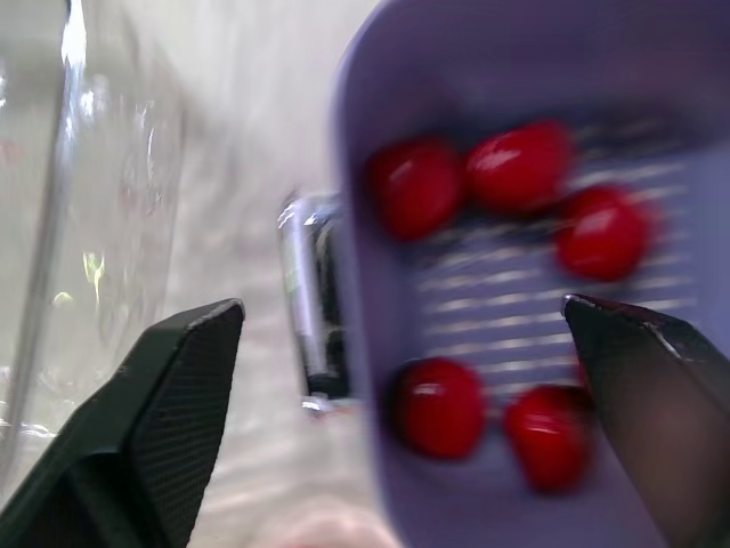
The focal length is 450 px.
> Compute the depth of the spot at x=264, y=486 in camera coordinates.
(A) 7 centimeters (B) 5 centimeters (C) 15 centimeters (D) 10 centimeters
(C) 15 centimeters
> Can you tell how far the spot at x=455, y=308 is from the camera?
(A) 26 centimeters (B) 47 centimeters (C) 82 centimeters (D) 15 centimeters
(D) 15 centimeters
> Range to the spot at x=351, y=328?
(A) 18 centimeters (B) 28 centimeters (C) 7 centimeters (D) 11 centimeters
(D) 11 centimeters
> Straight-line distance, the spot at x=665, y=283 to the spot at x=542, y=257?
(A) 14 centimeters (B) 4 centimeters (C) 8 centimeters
(B) 4 centimeters
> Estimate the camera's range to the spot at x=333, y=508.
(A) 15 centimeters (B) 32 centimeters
(A) 15 centimeters
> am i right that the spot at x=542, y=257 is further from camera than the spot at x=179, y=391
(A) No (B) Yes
(B) Yes
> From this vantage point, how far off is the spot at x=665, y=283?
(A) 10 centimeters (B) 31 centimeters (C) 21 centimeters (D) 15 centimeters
(D) 15 centimeters
